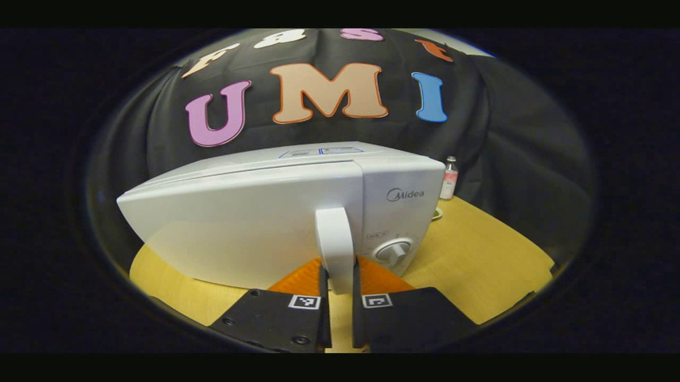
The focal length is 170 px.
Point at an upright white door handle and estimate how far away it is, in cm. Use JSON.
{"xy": [334, 239], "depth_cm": 10.5}
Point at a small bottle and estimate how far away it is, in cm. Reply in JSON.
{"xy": [449, 179], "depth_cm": 46.9}
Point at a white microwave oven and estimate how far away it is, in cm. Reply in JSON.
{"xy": [255, 223], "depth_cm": 12.1}
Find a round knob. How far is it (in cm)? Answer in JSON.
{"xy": [394, 252], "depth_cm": 14.7}
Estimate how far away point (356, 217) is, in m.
0.13
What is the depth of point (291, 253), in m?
0.14
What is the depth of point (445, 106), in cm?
51.2
